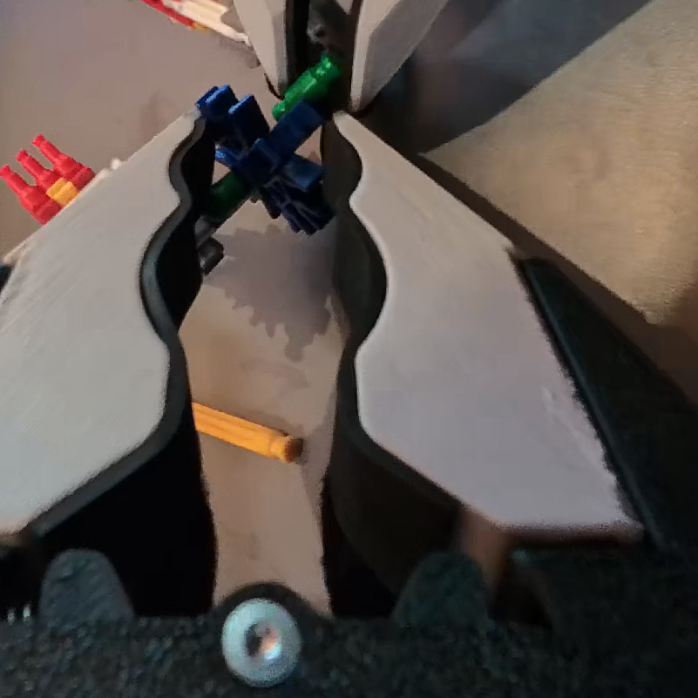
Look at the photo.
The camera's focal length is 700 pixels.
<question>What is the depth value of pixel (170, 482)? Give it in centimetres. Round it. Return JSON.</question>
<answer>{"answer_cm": 7}</answer>
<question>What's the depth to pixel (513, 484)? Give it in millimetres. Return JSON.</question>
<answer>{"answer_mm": 73}</answer>
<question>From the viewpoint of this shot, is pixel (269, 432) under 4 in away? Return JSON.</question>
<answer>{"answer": false}</answer>
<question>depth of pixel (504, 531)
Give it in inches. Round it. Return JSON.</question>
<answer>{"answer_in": 3}</answer>
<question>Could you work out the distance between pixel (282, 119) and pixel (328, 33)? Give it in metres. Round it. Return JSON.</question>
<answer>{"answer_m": 0.04}</answer>
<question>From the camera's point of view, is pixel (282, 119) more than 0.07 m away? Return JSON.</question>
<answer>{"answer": true}</answer>
